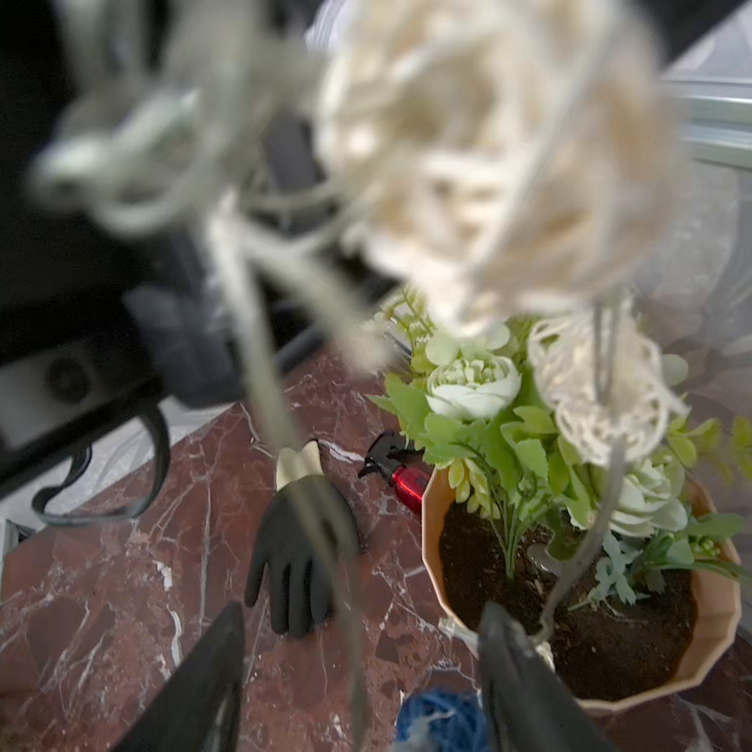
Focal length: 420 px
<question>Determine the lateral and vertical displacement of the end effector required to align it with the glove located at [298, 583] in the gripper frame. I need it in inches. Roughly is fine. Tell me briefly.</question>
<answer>Move 3 inches to the left and 13 inches down.</answer>
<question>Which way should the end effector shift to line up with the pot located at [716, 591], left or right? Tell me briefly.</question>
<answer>Right, no doubt.</answer>
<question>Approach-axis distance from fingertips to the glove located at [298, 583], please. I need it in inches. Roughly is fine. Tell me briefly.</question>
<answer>About 11 inches.</answer>
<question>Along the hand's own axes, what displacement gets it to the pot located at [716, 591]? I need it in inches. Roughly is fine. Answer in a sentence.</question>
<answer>Move 9 inches to the right, 6 inches down and 5 inches forward.</answer>
